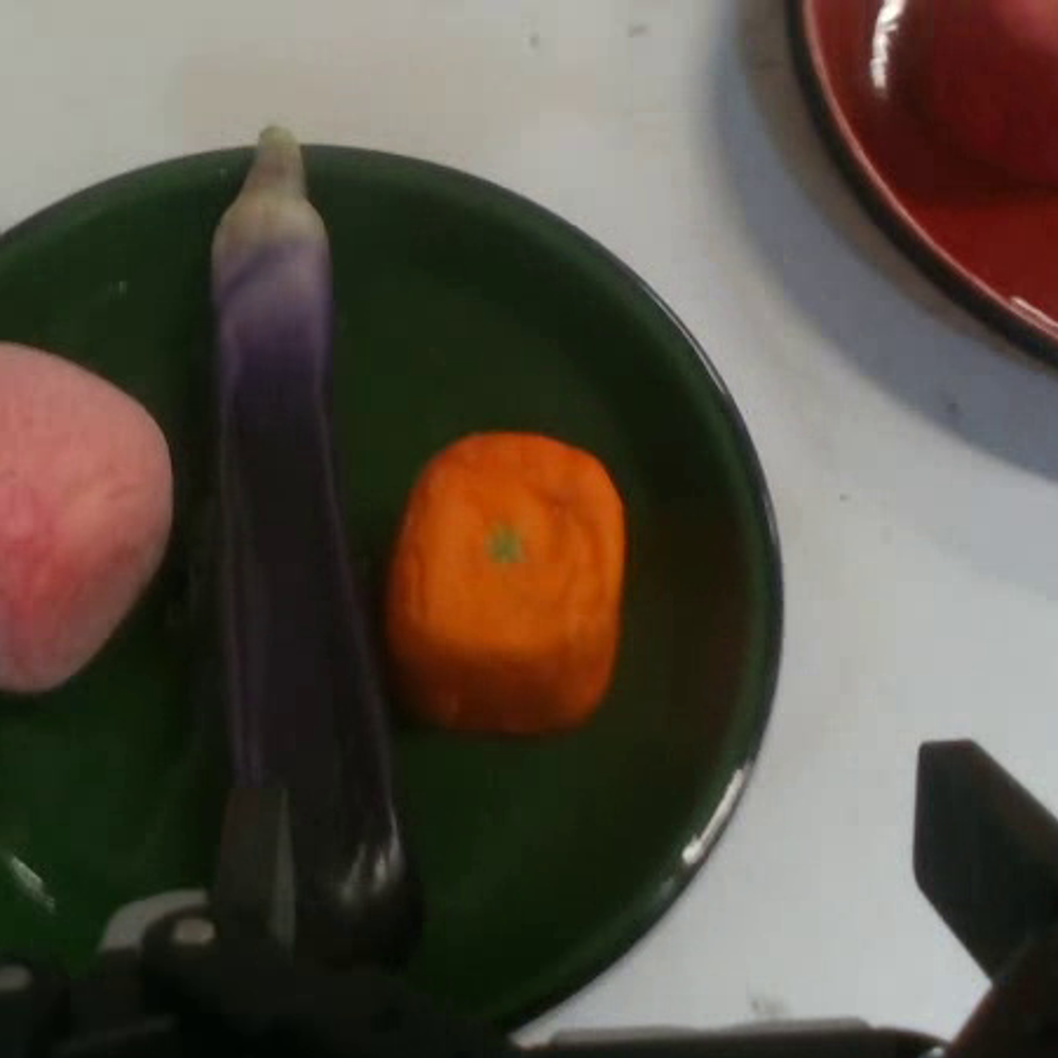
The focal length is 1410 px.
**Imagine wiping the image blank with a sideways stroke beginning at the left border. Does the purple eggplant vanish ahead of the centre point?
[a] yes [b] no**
a

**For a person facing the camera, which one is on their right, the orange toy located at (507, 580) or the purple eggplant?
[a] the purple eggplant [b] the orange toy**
a

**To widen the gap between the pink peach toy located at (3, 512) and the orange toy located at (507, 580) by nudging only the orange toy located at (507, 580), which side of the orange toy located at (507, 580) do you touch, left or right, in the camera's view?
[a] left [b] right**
a

